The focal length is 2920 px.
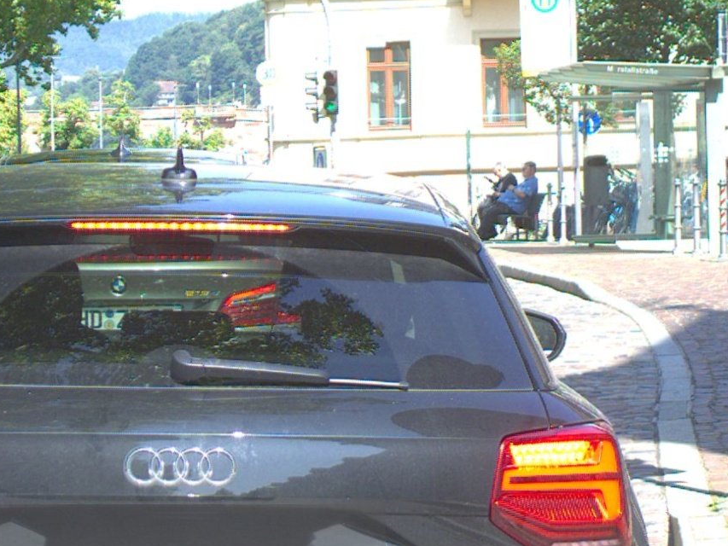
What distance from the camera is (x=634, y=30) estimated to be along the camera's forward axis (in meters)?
43.5

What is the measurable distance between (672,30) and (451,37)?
25.7 meters

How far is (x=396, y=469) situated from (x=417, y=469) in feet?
0.13

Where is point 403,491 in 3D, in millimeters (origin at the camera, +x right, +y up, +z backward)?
(64, -361, -4869)

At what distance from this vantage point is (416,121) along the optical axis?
227 feet

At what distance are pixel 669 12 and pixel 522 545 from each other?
3897 cm

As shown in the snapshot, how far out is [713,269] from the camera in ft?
98.9

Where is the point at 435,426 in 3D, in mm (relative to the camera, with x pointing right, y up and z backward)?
(122, -261, -5004)

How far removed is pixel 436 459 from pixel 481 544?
16 centimetres

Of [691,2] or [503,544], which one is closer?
[503,544]

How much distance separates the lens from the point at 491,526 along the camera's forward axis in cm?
487

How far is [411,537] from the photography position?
16.6 feet

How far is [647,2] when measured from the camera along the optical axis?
43.2m

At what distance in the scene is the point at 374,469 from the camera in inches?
193

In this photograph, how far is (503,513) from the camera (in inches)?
194

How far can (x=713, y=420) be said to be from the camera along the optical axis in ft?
51.5

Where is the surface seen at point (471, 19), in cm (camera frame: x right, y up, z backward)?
(252, 592, -6882)

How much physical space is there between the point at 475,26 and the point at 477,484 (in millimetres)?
64072

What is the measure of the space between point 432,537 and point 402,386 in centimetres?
45
